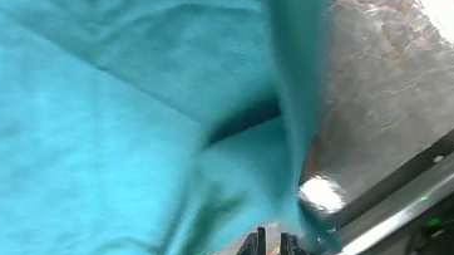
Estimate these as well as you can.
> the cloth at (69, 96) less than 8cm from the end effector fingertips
No.
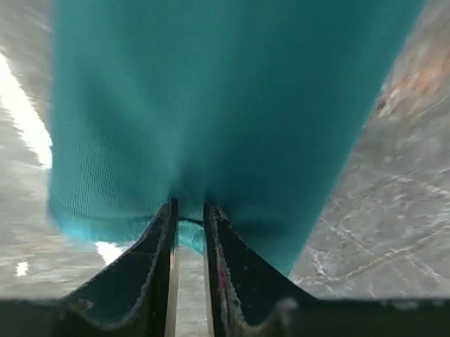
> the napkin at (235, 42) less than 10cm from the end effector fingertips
Yes.
